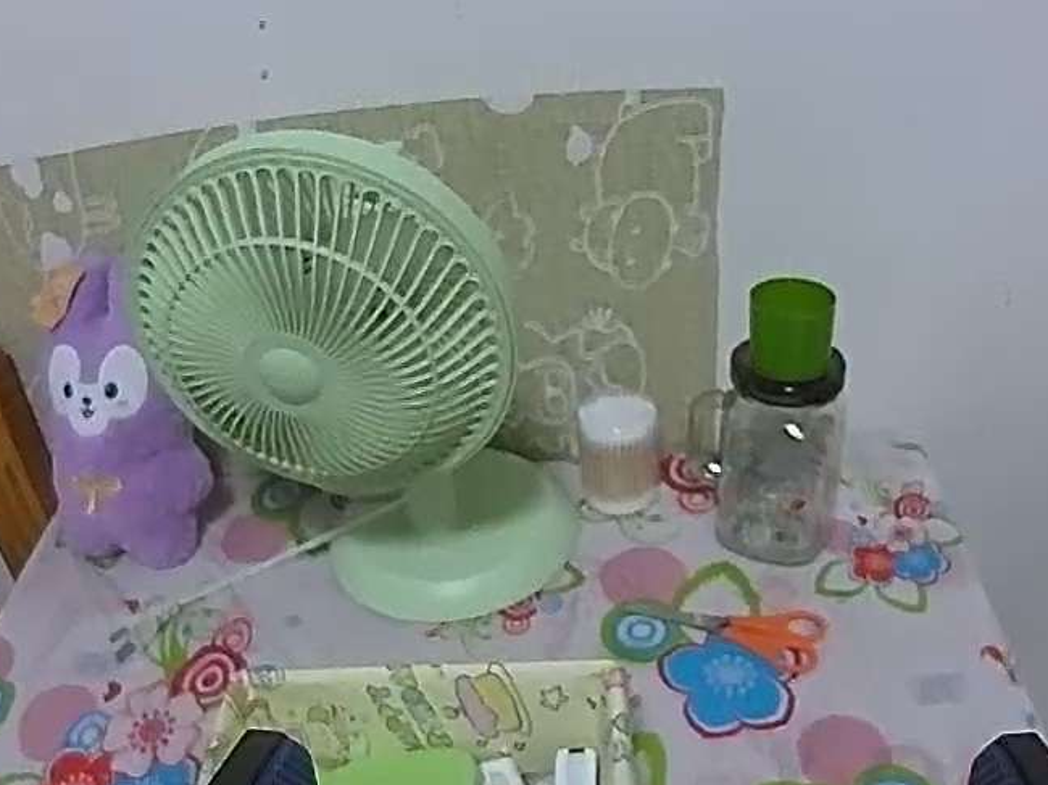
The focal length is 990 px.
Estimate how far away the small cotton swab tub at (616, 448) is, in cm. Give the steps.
True size ≈ 8.8 cm
Edge pixels: (619, 392), (619, 513)
Size in the image = 513 - 392 = 121 px
Distance = focal length * true size / size in the image = 990 * 8.8 / 121 = 72.0 cm
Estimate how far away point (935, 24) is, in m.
0.60
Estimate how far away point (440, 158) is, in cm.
63.5
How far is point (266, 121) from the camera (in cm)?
60.6
